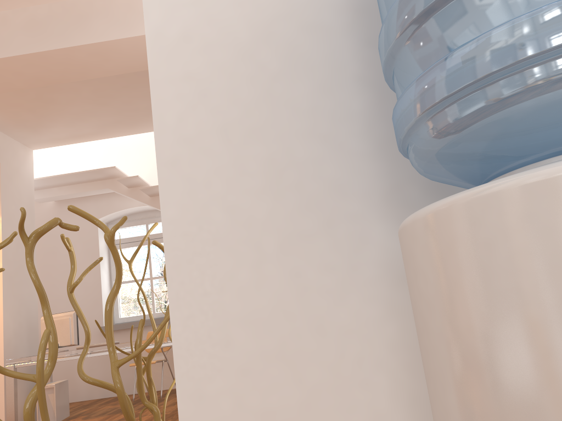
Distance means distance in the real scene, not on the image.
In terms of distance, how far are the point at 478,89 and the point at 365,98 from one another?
16.0 inches

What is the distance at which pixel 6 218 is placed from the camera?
18.6 feet

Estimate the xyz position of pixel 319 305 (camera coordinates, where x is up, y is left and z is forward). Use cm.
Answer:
(-15, -6, 77)

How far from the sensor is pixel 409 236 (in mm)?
503

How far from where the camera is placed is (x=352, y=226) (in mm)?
794

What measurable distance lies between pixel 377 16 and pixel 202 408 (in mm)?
724

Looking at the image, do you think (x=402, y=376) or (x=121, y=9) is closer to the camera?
(x=402, y=376)

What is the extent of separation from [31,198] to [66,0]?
3311 millimetres

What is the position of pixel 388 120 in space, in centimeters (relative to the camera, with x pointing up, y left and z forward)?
(15, -18, 83)

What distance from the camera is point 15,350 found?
549cm

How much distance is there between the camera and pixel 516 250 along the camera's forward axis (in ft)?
1.26

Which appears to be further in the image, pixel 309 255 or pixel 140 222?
pixel 140 222

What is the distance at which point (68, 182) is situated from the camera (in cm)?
682

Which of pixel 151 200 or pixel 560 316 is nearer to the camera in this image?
pixel 560 316

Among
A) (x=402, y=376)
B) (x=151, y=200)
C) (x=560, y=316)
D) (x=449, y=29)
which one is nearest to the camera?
(x=560, y=316)

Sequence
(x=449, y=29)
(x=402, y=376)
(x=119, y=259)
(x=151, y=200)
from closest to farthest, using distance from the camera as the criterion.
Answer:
(x=449, y=29), (x=402, y=376), (x=119, y=259), (x=151, y=200)

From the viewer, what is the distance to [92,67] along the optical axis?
3987 mm

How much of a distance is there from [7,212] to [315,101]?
5879mm

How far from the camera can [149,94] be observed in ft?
17.7

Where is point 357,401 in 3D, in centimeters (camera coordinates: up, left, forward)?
(-29, -12, 74)

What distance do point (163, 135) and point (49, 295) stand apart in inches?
291

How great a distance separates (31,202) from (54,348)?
6.05 meters

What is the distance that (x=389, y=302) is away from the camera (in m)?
0.77
